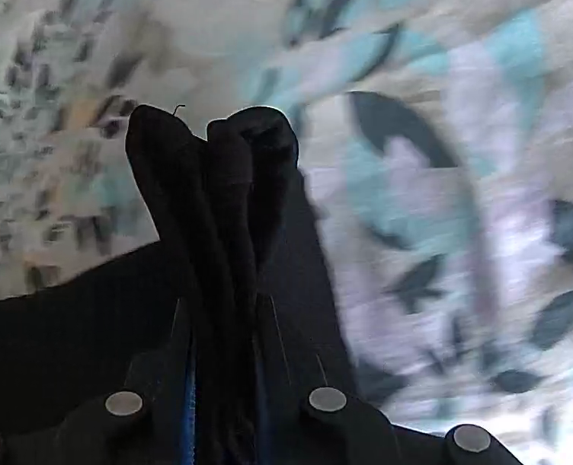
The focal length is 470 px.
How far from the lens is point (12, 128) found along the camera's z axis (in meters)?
0.537

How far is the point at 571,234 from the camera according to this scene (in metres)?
0.142

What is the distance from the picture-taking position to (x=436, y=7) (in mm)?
185

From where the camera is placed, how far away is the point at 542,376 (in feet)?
0.464

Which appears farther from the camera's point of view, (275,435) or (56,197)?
(56,197)

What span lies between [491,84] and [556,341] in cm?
9.9

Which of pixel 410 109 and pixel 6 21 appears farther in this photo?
pixel 6 21

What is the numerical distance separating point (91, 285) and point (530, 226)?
10.73 inches

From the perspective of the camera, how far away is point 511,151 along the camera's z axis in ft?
0.524

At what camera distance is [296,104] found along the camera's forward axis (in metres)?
0.228

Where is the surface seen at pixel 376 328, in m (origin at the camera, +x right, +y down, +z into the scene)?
(0.036, 0.038, 0.183)

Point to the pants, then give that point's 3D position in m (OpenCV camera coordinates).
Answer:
[220, 200], at (-0.018, -0.009, 0.130)

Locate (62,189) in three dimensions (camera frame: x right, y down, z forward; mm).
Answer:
(-200, -37, 387)

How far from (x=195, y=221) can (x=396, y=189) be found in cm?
9.5

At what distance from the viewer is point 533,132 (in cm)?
15.4

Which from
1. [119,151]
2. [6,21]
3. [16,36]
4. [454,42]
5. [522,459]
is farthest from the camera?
[6,21]

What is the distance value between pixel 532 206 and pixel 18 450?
0.166 meters

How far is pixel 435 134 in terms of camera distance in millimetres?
181
